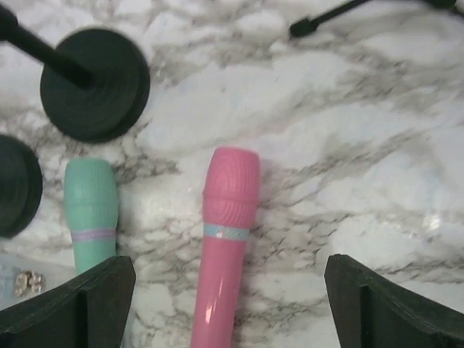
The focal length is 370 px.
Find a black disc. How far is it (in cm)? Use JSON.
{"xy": [99, 113], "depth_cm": 33.8}
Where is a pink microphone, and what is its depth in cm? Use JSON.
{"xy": [234, 171], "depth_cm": 28.0}
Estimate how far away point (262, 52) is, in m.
0.32
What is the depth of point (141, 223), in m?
0.34
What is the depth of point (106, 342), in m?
0.12
